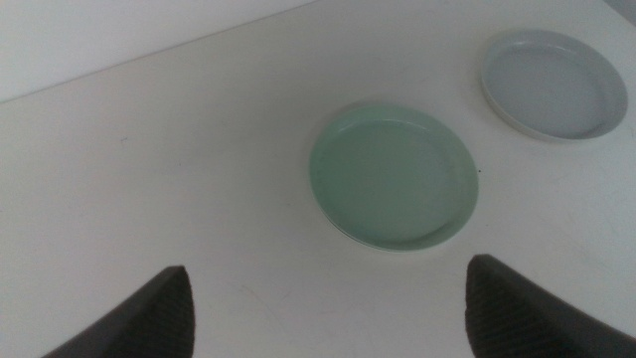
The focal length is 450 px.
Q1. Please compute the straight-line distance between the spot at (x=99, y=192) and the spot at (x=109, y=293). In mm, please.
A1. 121 millimeters

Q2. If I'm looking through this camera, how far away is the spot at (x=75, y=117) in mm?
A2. 552 millimeters

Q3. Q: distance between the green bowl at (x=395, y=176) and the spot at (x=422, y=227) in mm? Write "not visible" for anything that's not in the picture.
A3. 70 millimeters

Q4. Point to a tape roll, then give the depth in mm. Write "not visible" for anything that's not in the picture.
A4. not visible

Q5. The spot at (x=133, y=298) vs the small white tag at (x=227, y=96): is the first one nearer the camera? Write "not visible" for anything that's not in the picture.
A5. not visible

